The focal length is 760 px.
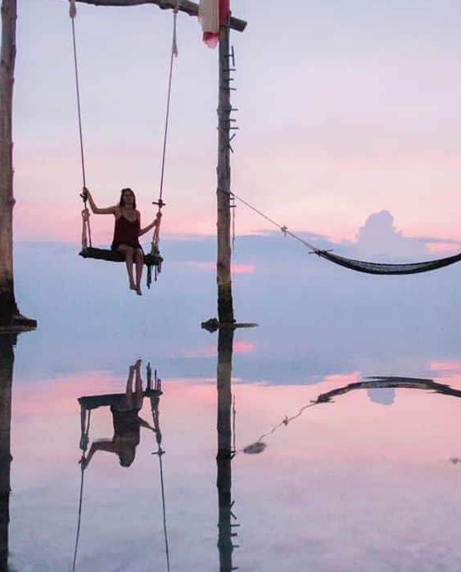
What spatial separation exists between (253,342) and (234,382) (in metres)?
11.3

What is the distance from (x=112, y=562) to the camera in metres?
3.04

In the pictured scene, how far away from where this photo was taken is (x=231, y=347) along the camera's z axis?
17175 mm

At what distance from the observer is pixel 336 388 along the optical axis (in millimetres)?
9353

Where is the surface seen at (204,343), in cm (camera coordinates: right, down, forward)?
(-68, 156, 2002)

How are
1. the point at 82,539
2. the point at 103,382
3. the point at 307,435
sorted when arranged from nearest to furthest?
the point at 82,539 → the point at 307,435 → the point at 103,382

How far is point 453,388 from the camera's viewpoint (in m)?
9.00

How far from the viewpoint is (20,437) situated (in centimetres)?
621

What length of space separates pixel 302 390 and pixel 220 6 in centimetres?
846

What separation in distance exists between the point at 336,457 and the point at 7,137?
1079cm

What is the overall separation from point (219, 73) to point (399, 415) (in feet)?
34.7

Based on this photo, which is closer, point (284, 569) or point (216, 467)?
point (284, 569)

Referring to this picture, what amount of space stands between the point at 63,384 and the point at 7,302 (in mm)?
5047

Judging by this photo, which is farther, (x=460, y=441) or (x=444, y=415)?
(x=444, y=415)

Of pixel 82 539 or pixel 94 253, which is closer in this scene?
pixel 82 539

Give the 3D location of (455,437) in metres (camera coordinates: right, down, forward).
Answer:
(1.75, 1.18, 5.70)

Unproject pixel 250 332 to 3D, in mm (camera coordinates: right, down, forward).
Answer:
(785, 1831, 29142)

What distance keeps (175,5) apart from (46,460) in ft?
37.3

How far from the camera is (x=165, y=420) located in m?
6.79

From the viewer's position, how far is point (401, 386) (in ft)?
30.7

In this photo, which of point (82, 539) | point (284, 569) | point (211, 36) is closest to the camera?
point (284, 569)

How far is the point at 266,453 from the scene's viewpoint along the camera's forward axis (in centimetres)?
526

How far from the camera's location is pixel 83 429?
254 inches
